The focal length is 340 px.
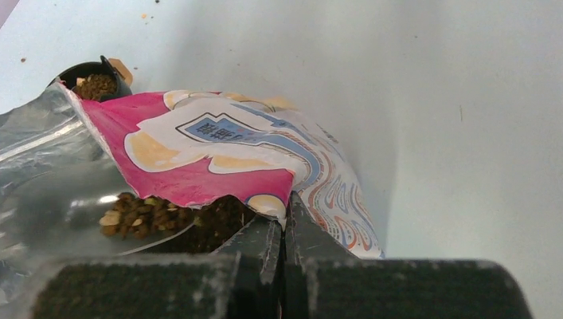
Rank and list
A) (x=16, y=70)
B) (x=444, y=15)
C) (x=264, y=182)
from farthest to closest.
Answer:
1. (x=16, y=70)
2. (x=444, y=15)
3. (x=264, y=182)

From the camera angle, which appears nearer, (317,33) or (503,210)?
(503,210)

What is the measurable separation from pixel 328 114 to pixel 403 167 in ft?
0.418

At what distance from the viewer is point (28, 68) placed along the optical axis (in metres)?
0.626

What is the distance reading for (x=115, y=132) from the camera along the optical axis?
16.3cm

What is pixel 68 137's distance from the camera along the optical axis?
7.13 inches

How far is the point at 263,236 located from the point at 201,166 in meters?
0.065

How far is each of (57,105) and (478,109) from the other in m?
0.476

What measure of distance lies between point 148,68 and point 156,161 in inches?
19.05

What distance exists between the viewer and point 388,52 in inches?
20.50

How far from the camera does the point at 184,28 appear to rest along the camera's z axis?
0.610 m

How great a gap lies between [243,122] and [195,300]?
15.5 centimetres

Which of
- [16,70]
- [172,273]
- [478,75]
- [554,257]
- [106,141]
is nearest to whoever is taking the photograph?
[172,273]

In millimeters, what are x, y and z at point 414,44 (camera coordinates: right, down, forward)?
(204, -176, 520)

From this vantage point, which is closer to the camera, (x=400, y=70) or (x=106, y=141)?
(x=106, y=141)

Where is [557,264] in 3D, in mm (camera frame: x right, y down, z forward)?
(301, 114, 365)

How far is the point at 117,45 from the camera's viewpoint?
617mm

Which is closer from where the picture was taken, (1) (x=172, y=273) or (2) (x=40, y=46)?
(1) (x=172, y=273)

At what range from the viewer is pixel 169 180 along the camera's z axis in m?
0.143

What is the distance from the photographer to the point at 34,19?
686 millimetres

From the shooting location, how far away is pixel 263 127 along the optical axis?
0.600 ft

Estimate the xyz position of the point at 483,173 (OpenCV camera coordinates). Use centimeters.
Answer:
(25.1, 1.7, 41.9)

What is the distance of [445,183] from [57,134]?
40.4cm
